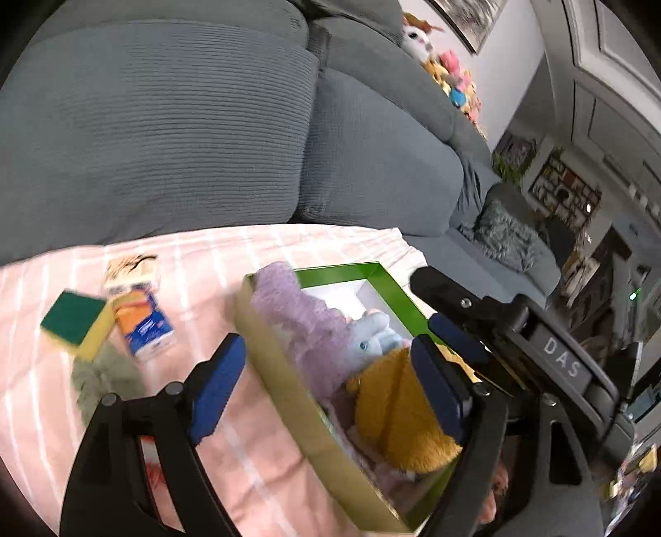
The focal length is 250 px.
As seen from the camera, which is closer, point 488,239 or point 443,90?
point 443,90

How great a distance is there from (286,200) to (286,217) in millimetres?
35

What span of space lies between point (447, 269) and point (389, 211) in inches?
9.68

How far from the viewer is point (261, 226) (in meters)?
0.40

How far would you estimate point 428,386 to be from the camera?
0.09 m

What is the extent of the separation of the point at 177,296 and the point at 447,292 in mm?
274

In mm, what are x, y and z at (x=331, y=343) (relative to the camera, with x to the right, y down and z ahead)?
(1, 57, 195)

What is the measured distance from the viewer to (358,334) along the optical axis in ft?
0.71

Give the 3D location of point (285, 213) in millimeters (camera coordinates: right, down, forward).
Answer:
(-81, -105, 450)

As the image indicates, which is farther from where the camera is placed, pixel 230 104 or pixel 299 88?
pixel 299 88

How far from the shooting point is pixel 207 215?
1.096 feet

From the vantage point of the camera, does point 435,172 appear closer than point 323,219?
No

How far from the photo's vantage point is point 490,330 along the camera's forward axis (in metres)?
0.10

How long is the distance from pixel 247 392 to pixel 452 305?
19.6 centimetres

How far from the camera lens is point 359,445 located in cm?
18.7

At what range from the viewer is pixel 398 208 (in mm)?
625

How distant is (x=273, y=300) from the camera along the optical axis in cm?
19.5
